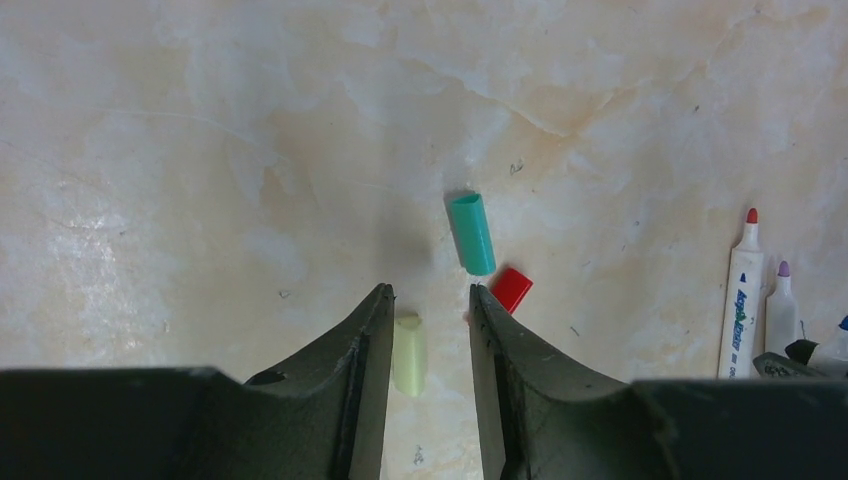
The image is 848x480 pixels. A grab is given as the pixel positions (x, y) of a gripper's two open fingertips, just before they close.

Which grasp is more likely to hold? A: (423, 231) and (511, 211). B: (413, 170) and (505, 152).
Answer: A

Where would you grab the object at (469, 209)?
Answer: [[470, 288], [472, 175]]

